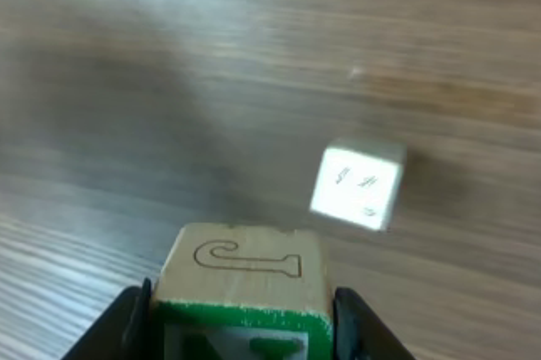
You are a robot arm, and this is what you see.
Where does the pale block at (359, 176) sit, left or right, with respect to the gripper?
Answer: right
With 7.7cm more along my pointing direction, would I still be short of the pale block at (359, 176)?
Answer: yes
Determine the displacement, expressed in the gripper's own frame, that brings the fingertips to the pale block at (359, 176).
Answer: right by 4.8cm, down by 4.7cm, forward by 12.4cm
